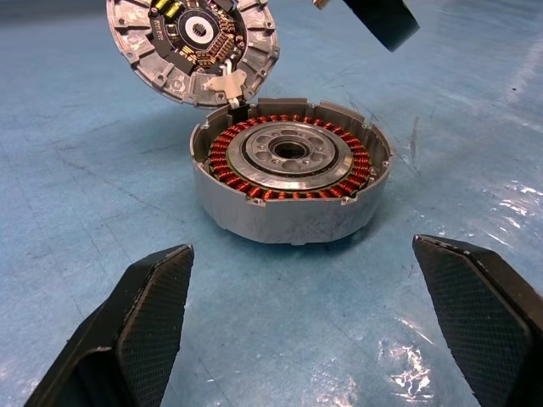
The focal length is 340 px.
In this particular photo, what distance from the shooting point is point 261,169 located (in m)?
0.146

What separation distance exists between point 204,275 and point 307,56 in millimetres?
272

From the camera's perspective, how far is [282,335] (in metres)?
0.121

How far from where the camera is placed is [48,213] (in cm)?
16.1

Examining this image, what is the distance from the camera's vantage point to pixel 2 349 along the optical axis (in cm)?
11.2

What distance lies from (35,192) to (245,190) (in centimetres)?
11.8

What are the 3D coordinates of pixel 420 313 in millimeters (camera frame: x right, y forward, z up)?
(58, 130, -42)

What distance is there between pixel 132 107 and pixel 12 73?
5.09 inches

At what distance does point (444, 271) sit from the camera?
8.8 centimetres

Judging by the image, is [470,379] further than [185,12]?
No

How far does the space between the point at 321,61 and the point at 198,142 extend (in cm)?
21.6

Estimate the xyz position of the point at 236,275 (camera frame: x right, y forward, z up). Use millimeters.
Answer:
(-15, 139, -29)

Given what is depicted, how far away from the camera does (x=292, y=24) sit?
0.405 metres

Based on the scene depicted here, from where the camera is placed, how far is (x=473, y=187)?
0.624 ft

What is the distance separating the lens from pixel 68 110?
0.779 feet

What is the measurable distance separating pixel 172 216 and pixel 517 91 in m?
0.322

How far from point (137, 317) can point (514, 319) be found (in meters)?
0.074

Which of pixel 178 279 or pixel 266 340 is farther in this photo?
pixel 266 340

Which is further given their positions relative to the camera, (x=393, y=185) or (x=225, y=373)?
(x=393, y=185)

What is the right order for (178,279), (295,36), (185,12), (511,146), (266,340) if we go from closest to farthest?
(178,279) < (266,340) < (185,12) < (511,146) < (295,36)

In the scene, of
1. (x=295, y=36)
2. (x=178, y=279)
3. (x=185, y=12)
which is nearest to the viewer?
(x=178, y=279)

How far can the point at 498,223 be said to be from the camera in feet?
0.555

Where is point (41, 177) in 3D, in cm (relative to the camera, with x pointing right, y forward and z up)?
(-12.6, 18.0, 1.6)
